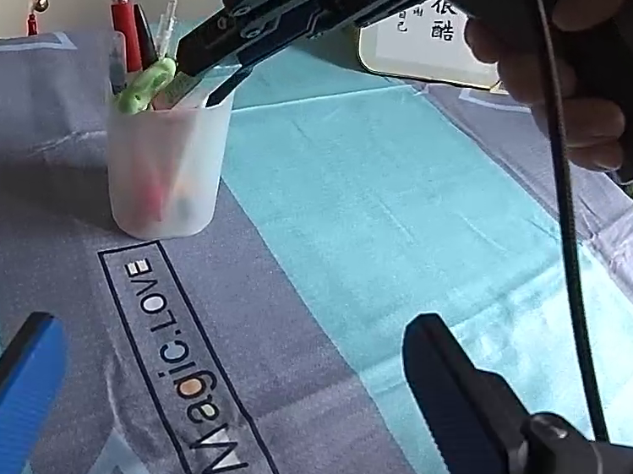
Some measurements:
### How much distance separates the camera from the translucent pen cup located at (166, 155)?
~26.9 cm

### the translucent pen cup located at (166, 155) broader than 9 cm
nope

